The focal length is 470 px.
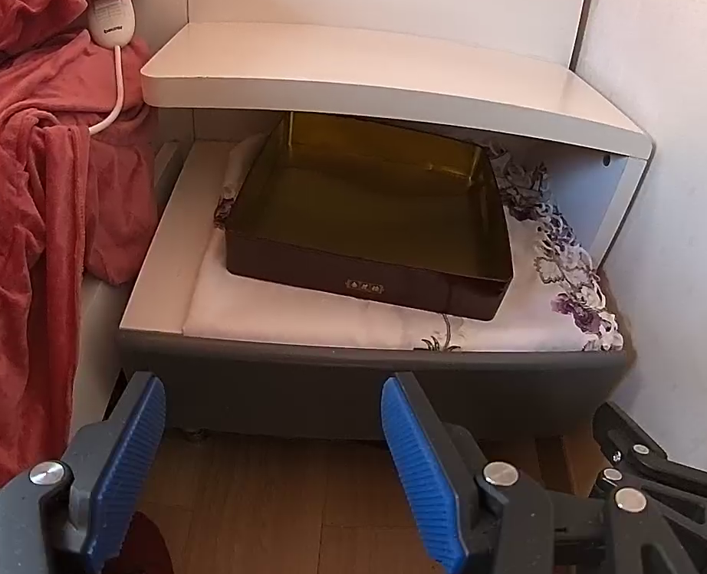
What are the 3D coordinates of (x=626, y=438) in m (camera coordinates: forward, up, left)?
(0.166, -0.065, -0.117)

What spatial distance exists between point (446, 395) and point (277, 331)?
186 millimetres

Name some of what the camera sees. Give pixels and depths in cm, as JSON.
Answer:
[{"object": "white corded controller", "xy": [111, 19], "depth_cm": 44.5}, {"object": "white top shelf", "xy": [380, 79], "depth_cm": 43.8}]

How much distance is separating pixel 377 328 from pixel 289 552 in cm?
33.1

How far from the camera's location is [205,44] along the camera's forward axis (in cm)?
48.1

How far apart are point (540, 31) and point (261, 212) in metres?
0.50

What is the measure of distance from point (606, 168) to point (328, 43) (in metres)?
0.38

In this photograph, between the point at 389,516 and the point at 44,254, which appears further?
the point at 389,516

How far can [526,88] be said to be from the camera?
486 mm

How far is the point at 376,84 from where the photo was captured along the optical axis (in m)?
0.43

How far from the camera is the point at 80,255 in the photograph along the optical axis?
0.33 metres

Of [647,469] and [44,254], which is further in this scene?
[44,254]

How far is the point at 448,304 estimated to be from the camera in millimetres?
464

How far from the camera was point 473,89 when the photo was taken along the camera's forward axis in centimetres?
45.5

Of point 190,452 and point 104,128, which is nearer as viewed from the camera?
point 104,128

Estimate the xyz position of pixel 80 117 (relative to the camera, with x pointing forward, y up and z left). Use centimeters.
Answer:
(35.8, 15.5, 24.9)

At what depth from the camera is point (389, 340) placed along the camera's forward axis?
43.9cm

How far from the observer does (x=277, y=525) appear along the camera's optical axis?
1.831 ft
